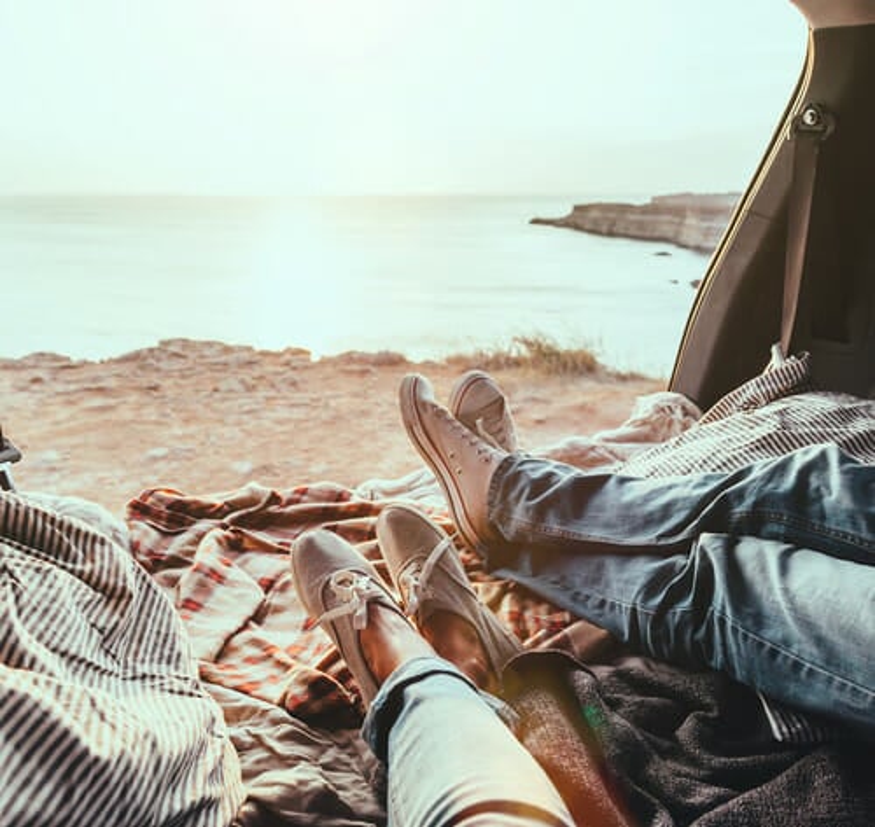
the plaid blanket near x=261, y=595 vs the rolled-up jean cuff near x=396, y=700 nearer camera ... The rolled-up jean cuff.
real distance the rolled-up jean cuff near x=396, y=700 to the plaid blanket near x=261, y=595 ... 60 centimetres.
